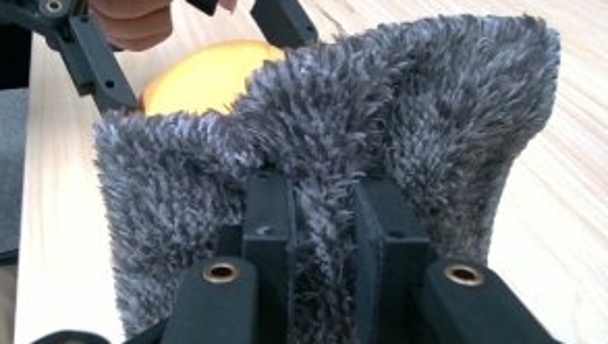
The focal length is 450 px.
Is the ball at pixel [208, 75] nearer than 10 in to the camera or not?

Yes.

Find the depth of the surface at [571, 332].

20.4 cm.

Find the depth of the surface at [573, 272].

22.5 cm.

